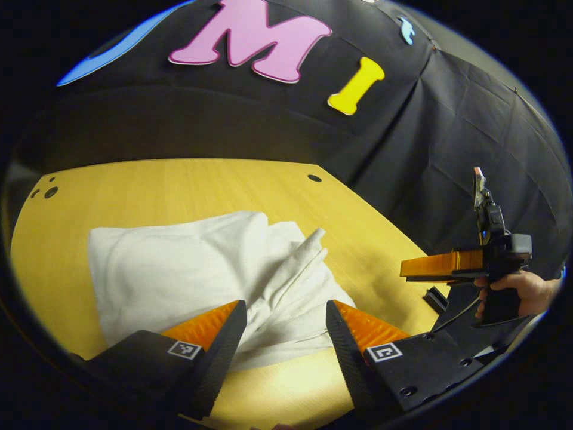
1. From the camera's point of view, is the spot at 168,137 more than 0.3m away? Return a boolean.
True
2. Let me check the distance from the spot at 242,282 to the spot at 151,135. Tell me briefly.
Approximately 0.406m.
3. Tell me: the spot at 423,141 or the spot at 151,135, which is nearer the camera? Tell me briefly.
The spot at 151,135 is nearer the lens.
4. which one is more distant the spot at 165,335 or the spot at 407,213
Tell me briefly.
Looks like the spot at 407,213.
5. Which is closer to where the photo was taken from, the spot at 242,282 or the spot at 256,327? Tell me briefly.
Pretty sure it's the spot at 256,327.
6. Tell me how far it is between the spot at 407,213 and the spot at 256,327. Tell me briefly.
Approximately 0.864m.
